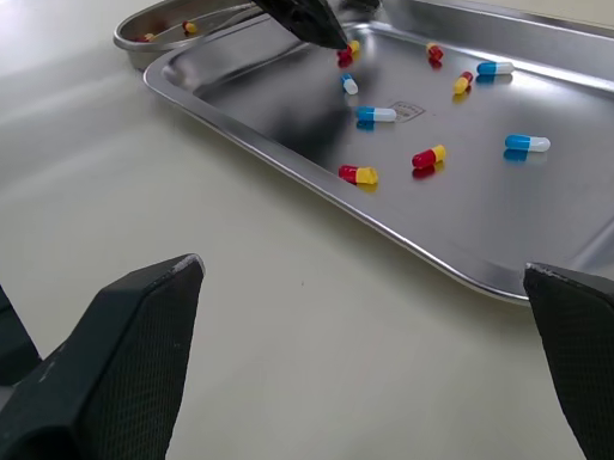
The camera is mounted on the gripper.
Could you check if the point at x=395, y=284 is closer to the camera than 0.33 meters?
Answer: Yes
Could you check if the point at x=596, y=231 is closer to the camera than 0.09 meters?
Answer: No
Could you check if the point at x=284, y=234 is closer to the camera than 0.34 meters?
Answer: Yes
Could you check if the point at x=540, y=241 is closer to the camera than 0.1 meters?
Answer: No
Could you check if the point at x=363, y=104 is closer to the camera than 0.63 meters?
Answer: Yes
